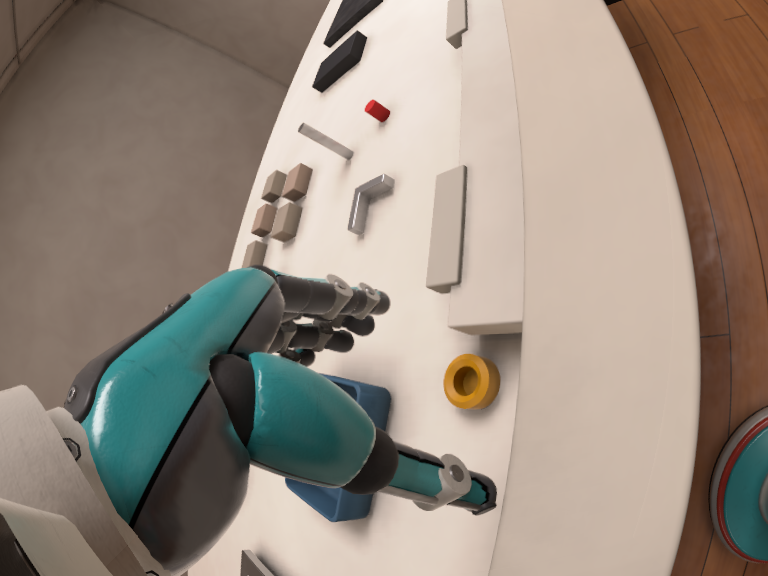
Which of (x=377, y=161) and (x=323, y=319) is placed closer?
(x=323, y=319)

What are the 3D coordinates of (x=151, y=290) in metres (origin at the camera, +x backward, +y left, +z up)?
(-2.514, 1.840, -0.020)

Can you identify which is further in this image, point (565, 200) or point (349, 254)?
point (349, 254)

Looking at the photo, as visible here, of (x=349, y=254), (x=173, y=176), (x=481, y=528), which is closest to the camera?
(x=481, y=528)

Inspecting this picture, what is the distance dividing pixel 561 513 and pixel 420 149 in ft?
1.311

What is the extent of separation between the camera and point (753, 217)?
2.176 ft

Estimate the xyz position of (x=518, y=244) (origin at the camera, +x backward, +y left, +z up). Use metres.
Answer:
(-0.224, -0.086, 0.028)

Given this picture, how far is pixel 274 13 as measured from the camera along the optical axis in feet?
8.487

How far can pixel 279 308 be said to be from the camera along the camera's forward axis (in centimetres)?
7.7

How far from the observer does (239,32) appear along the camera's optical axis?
2.791m

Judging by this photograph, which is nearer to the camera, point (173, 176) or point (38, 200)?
point (38, 200)

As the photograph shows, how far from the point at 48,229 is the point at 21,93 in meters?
1.320

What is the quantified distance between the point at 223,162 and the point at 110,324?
173.9 cm

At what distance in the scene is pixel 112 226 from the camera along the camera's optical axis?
232.4 cm

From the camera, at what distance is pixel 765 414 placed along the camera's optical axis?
482 mm

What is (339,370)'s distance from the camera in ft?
1.293

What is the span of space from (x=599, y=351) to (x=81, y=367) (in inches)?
121.61

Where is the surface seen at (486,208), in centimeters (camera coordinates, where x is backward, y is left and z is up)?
(-25.3, -7.3, 5.7)

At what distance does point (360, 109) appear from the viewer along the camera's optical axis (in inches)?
22.01

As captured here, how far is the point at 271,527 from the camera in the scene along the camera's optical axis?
410mm

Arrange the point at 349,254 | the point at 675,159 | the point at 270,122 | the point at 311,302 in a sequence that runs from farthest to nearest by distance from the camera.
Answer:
the point at 270,122
the point at 675,159
the point at 349,254
the point at 311,302

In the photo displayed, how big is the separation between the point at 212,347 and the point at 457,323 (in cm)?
20.4

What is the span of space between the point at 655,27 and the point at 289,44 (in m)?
3.136
